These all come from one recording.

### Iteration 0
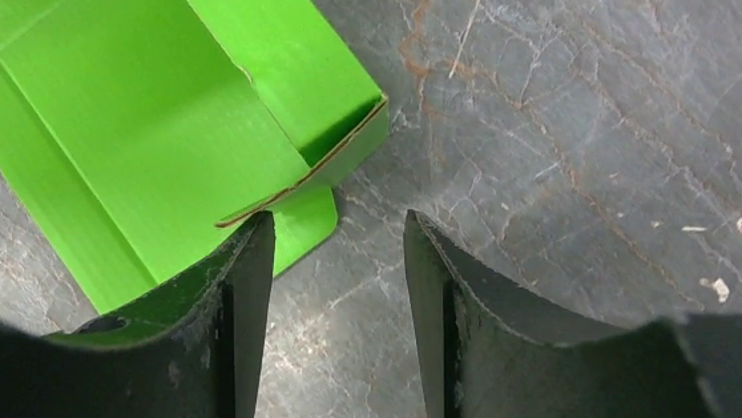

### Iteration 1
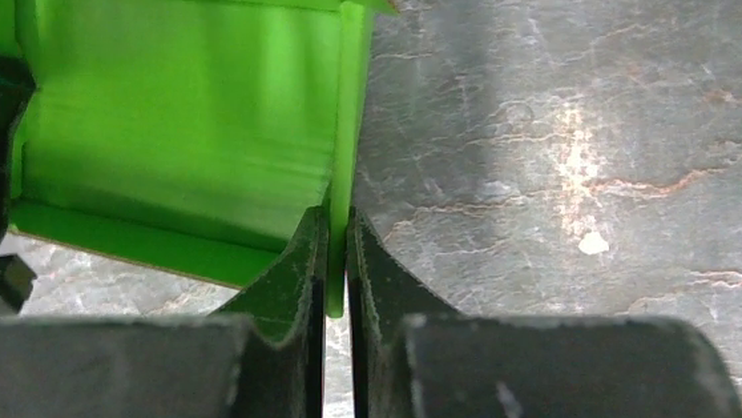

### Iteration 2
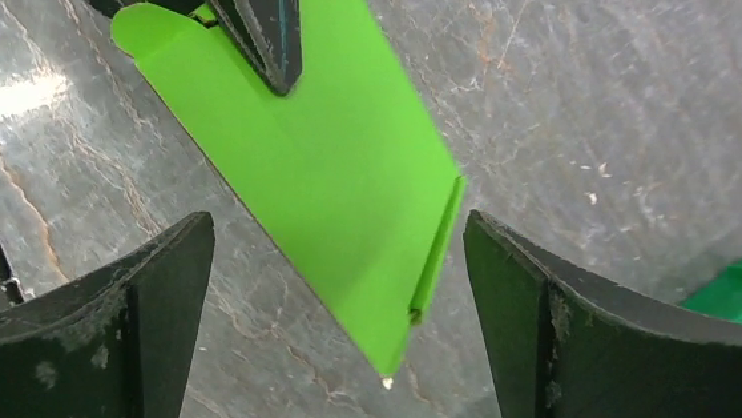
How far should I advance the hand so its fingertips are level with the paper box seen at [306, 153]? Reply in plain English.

Roughly 2.5 cm ahead of the tips.

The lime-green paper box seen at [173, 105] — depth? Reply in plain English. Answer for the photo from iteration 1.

I'd estimate 16.1 cm.

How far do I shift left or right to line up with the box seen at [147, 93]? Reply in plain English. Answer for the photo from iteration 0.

Just about 7.4 cm left.

